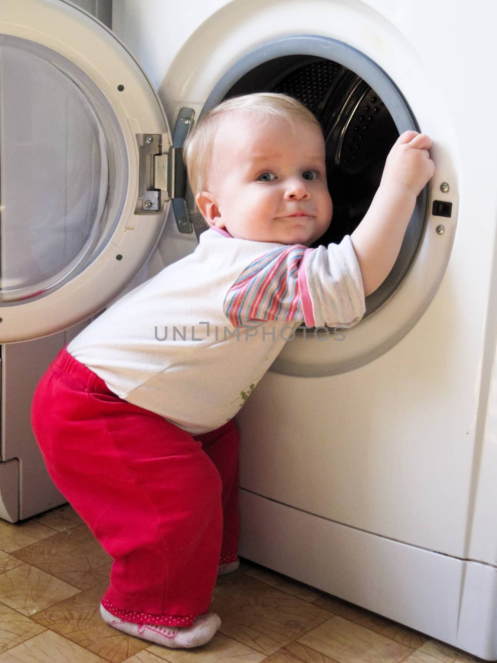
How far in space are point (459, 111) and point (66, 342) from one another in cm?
75

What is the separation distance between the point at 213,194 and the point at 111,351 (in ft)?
0.81

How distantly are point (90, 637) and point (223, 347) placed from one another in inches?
16.1

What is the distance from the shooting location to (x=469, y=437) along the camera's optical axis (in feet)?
2.77

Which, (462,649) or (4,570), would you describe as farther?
(4,570)

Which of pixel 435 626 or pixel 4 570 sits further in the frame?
pixel 4 570

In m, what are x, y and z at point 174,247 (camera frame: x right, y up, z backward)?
(-0.11, 0.12, -1.09)

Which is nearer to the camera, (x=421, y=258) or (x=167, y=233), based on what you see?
(x=421, y=258)

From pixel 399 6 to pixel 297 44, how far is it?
5.7 inches

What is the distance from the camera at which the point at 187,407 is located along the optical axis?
0.95 meters

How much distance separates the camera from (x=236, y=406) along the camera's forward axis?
987 millimetres

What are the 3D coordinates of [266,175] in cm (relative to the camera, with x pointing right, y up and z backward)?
(2, 20, -93)

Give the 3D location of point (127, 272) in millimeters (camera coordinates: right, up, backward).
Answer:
(-171, 84, -1044)

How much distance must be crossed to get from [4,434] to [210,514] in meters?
0.43

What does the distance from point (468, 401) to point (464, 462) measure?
73 mm

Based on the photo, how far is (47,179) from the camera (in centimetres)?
104

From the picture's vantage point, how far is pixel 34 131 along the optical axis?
1.02 m

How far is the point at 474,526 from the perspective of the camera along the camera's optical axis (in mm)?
865

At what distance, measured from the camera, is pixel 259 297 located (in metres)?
0.86

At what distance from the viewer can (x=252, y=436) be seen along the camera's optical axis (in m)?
1.06

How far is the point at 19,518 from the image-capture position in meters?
1.24
